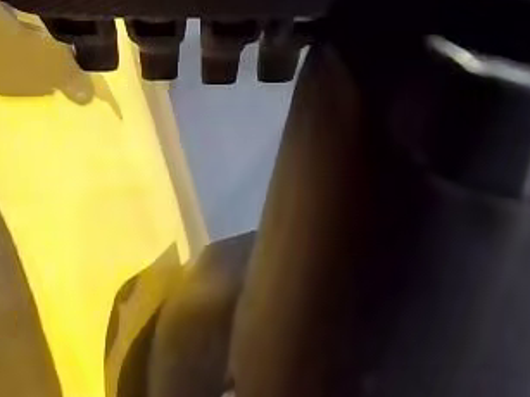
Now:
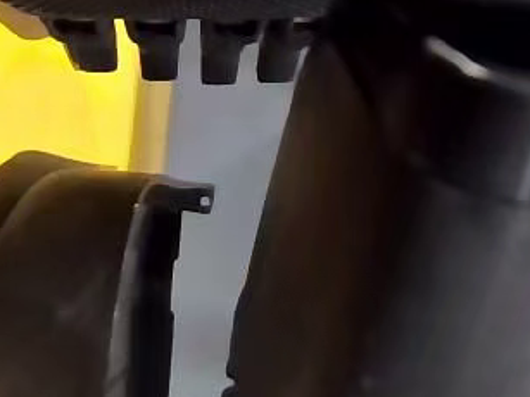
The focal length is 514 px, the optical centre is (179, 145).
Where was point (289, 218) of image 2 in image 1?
on the gripper
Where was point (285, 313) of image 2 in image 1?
on the gripper
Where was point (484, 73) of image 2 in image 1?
on the gripper
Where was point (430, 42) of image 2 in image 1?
on the gripper
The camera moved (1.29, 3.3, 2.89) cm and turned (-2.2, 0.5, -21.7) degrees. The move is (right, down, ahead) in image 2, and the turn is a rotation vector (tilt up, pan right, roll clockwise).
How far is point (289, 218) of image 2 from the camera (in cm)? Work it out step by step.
Match in image 1: it moves with the camera, so can't triangulate
Estimated depth ≈ 6.2 cm
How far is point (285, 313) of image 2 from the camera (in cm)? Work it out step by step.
Match in image 1: it moves with the camera, so can't triangulate
Estimated depth ≈ 6.2 cm
